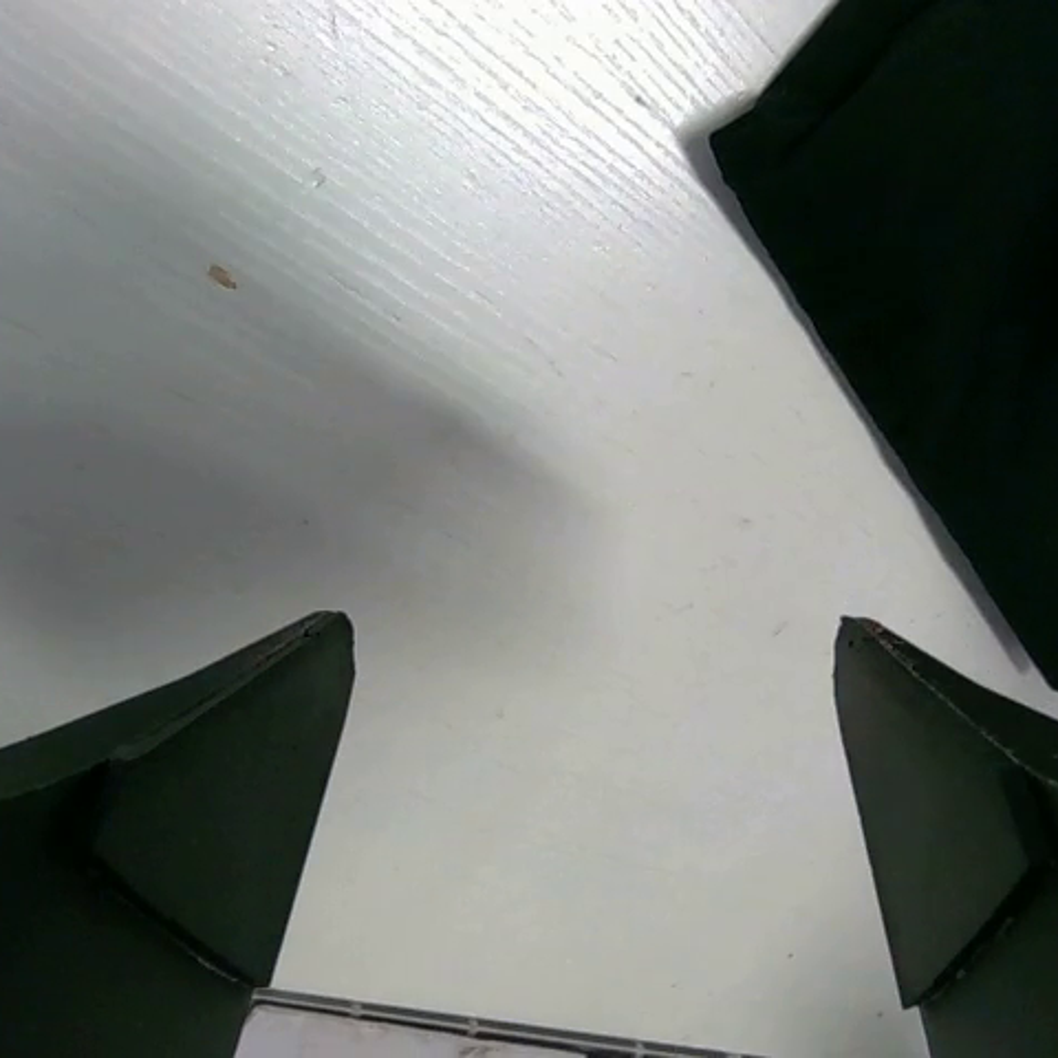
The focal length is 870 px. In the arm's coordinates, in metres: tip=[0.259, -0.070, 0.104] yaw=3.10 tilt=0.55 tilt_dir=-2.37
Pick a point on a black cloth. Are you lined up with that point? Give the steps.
Black cloth: pixel (1045, 221)
Going straight down, the gripper lands at: (462, 443)
Error right in the picture: about 0.168 m
Error up in the picture: about 0.049 m
Picture right, in the arm's axes = (cos(yaw), sin(yaw)) = (cos(3.10), sin(3.10)) = (-0.999, 0.042)
Picture up, in the arm's axes = (-sin(yaw), cos(yaw)) = (-0.042, -0.999)
Move = error right * picture right + error up * picture up = 0.168 * (-0.999, 0.042) + 0.049 * (-0.042, -0.999) = (-0.170, -0.042) m
Goal = tip + move = (0.259, -0.070) + (-0.170, -0.042) = (0.089, -0.112) m
Distance to move = sqrt((-0.170)^2 + (-0.042)^2) = 0.175 m
Lined up (within 0.02 m)? 0.175 >= 0.02, so no
